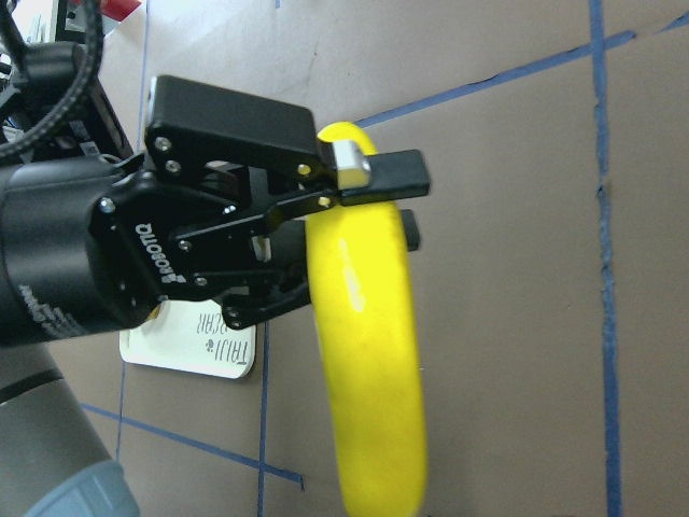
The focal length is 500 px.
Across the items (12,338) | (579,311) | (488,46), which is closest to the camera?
(12,338)

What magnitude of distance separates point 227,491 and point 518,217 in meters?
0.51

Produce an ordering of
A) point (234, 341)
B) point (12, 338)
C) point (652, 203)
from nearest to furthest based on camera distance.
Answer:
point (12, 338), point (652, 203), point (234, 341)

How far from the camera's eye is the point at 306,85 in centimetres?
62.7

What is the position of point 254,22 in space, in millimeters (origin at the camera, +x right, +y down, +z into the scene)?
(-132, -340, 720)

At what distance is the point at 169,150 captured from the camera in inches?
7.52

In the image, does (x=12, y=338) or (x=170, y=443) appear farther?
(x=170, y=443)

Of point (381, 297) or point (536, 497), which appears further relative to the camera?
point (536, 497)

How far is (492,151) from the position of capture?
0.45 m

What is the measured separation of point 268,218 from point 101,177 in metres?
0.07

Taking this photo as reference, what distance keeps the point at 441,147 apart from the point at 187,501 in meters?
0.60

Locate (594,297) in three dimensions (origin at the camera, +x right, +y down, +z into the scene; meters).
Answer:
(0.188, 0.031, 0.375)

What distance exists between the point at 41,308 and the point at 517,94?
0.39 m

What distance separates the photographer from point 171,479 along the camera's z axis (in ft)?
2.45

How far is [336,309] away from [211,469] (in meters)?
0.55

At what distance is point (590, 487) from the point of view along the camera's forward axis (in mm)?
364

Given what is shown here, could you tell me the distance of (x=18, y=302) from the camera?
0.664ft

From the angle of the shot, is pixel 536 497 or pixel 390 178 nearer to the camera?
pixel 390 178

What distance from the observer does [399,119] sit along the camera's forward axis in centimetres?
52.1

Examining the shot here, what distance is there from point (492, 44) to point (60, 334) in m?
0.42

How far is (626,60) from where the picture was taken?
0.38 m

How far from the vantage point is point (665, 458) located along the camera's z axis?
0.34 metres

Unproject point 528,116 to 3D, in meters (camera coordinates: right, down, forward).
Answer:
(0.156, -0.120, 0.425)
